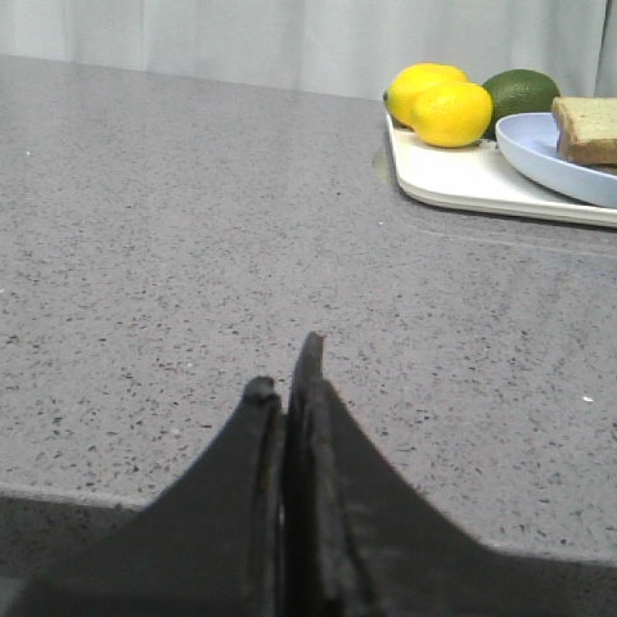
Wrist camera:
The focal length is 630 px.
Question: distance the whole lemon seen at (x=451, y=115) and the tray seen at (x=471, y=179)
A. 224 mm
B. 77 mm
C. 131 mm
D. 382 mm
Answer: B. 77 mm

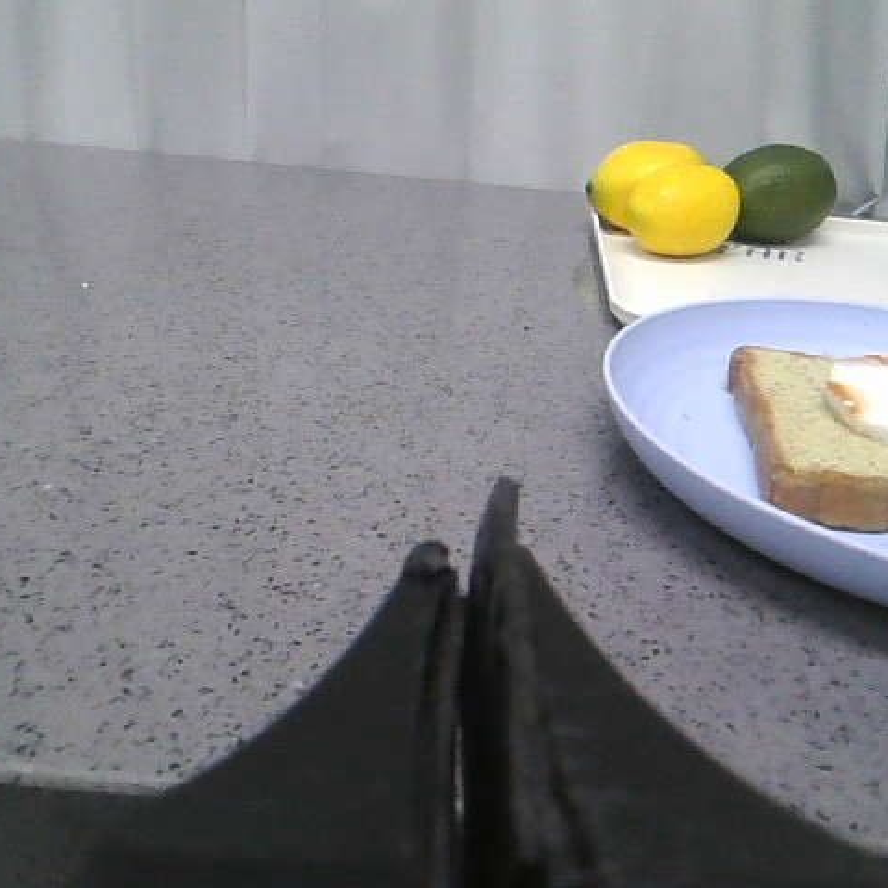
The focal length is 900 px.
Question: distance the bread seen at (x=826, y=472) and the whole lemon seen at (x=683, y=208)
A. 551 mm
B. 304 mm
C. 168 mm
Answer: B. 304 mm

